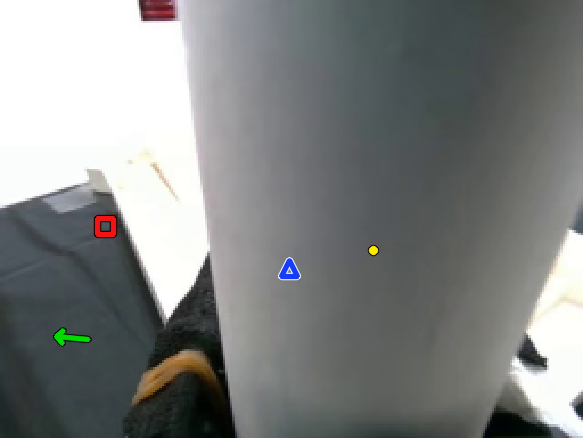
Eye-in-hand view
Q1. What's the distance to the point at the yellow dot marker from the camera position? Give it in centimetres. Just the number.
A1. 4.5

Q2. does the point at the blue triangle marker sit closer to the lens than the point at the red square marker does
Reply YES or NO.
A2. YES

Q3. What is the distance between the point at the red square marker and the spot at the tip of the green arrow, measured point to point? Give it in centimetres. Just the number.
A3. 13.2

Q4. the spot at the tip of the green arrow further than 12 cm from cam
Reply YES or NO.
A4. YES

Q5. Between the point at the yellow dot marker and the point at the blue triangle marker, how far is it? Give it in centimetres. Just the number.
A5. 1.1

